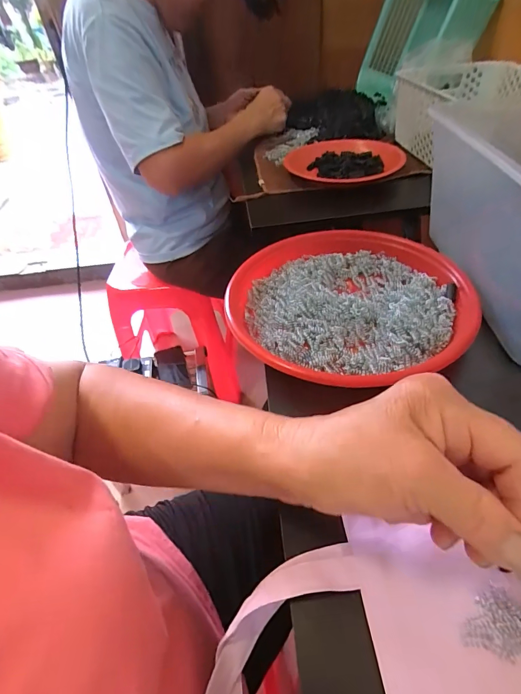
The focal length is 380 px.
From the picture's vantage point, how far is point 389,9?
0.97 metres

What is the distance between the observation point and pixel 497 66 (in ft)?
2.27

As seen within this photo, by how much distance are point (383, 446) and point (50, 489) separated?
0.551ft

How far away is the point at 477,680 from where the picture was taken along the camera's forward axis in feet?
0.61

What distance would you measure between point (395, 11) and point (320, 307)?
3.459 feet

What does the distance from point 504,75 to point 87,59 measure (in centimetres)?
74.4

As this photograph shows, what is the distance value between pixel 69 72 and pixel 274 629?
3.012ft

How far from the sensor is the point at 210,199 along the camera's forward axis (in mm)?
861

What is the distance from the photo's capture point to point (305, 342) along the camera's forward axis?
0.36m

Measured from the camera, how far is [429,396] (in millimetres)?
172

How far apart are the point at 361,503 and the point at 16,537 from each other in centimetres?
15.6

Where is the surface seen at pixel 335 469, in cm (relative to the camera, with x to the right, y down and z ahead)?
(3.5, 5.7, 17.6)

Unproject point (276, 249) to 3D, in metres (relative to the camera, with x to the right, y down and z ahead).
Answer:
(0.019, -0.117, 0.447)

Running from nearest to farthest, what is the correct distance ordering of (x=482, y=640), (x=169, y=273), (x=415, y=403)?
(x=415, y=403)
(x=482, y=640)
(x=169, y=273)

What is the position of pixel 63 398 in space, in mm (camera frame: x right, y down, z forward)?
(-146, 38, 279)

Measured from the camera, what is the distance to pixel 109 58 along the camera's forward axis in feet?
1.96

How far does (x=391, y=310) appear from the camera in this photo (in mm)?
370

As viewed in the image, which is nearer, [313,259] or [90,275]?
[313,259]

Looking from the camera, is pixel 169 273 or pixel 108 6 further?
pixel 169 273

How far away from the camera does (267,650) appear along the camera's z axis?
41.2cm

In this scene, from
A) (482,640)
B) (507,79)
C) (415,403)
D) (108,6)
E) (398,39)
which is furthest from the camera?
(398,39)

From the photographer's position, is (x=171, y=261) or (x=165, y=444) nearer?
(x=165, y=444)
